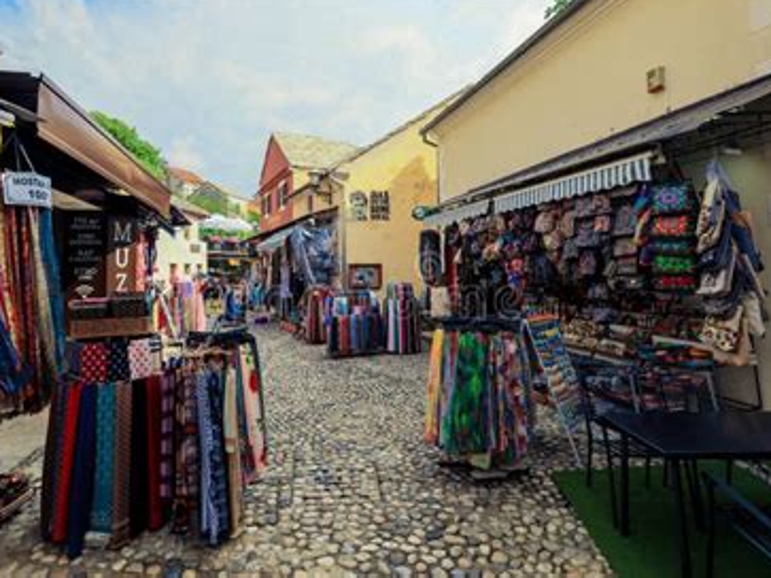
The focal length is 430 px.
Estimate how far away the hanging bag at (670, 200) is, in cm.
380.1
